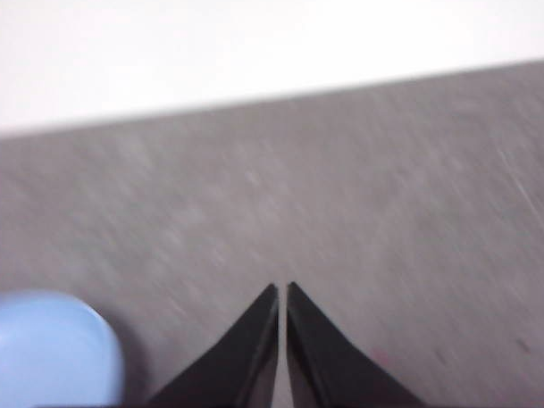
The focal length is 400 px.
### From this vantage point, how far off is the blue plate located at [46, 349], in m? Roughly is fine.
~0.31 m

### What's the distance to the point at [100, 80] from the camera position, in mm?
~693 mm

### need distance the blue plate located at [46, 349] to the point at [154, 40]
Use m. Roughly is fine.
~0.51 m

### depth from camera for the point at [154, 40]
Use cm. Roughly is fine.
~66 cm

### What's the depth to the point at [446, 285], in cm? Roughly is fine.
~30 cm

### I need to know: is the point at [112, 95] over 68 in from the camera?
nope

